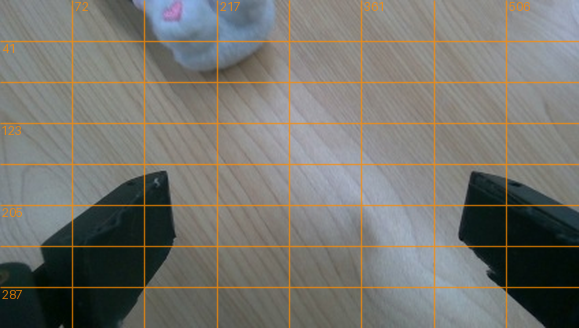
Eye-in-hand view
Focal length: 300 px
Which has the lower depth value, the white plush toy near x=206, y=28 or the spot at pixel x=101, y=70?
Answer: the white plush toy near x=206, y=28
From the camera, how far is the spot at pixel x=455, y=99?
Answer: 15.8 centimetres
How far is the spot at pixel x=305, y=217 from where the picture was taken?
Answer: 14.0 centimetres
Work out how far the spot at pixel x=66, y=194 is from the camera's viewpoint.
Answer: 13.9 centimetres
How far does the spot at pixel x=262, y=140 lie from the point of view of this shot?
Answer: 14.8 centimetres
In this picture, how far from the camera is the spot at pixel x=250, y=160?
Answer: 14.6 centimetres
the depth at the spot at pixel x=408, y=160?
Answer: 14.9 centimetres
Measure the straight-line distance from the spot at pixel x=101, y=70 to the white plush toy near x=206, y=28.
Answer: 7.8 centimetres
